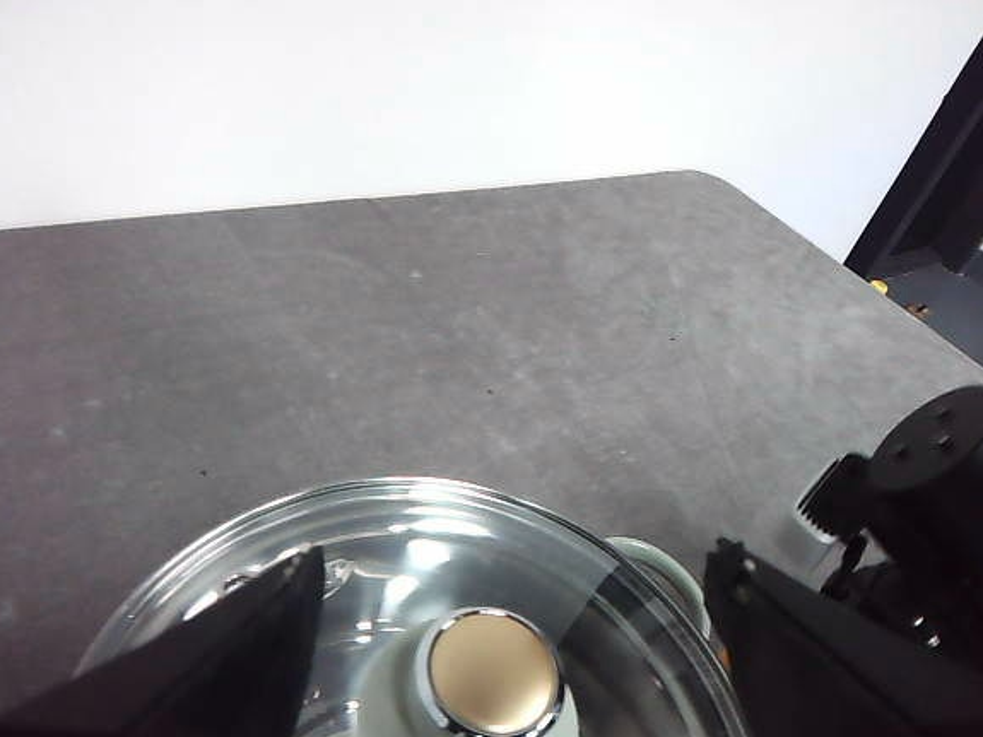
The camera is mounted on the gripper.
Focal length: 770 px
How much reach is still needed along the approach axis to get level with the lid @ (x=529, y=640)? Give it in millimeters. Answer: around 92 millimeters
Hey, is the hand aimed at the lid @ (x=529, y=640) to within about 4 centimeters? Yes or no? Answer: no
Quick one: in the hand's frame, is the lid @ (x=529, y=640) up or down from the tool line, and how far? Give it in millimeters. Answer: 77 millimeters down
